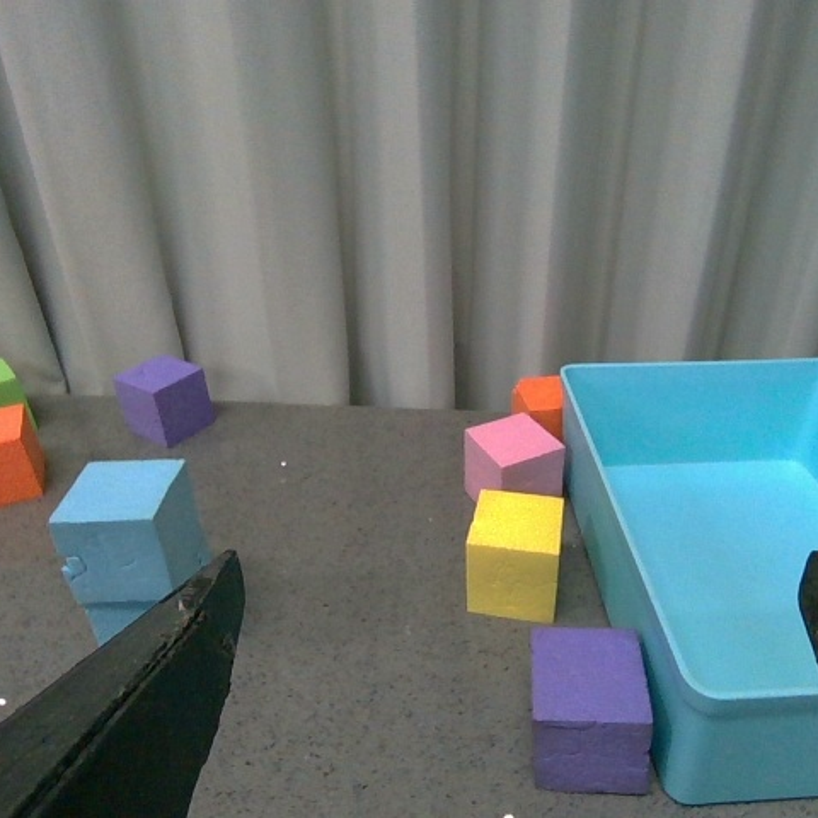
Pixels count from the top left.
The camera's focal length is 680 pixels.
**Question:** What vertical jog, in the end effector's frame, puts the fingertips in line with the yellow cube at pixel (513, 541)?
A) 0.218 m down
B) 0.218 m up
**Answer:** A

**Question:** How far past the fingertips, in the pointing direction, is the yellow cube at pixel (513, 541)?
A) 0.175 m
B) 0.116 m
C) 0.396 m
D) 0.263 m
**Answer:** D

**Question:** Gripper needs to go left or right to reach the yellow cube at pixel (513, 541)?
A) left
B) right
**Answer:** B

